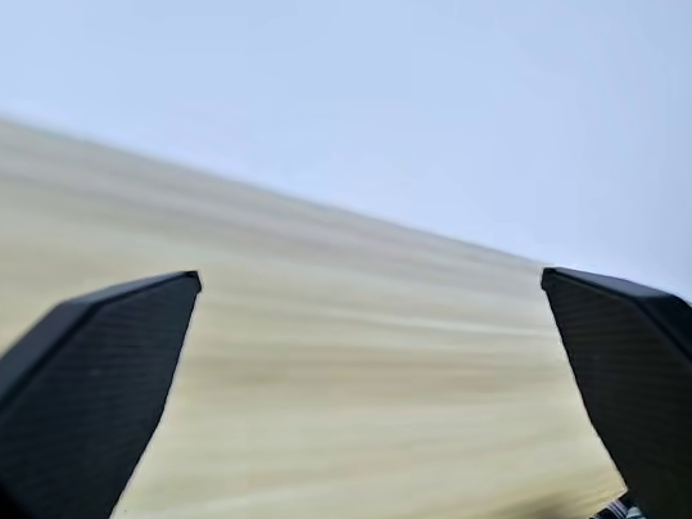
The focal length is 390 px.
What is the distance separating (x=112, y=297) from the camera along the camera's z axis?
0.220 ft

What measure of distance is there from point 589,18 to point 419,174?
36.2 centimetres

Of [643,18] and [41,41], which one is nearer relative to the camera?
[41,41]

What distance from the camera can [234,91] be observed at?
512 mm

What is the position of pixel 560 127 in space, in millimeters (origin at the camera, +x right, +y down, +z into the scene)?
(389, -239, 713)

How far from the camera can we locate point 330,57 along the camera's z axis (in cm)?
52.9

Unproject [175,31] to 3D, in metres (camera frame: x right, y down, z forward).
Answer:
(-0.204, -0.272, 0.464)

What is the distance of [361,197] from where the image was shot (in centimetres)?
64.0

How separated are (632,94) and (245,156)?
71.4cm

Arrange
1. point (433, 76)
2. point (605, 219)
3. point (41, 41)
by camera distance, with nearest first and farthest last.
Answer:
1. point (41, 41)
2. point (433, 76)
3. point (605, 219)

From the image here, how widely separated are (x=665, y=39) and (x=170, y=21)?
0.82m

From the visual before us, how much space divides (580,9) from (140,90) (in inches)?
26.19

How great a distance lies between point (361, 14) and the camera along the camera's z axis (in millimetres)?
520

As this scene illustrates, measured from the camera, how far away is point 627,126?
2.493 ft

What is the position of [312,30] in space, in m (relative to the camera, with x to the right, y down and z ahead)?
(-0.044, -0.298, 0.507)

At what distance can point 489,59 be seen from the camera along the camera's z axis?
0.61 meters

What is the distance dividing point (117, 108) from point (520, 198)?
0.68 meters

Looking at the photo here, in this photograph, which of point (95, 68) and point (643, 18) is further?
point (643, 18)

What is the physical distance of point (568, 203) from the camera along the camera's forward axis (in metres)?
0.80

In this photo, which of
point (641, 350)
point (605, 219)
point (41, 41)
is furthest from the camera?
point (605, 219)

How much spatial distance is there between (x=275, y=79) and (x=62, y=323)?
0.53 metres

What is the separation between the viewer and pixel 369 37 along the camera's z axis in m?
0.54

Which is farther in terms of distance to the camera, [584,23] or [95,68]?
[584,23]
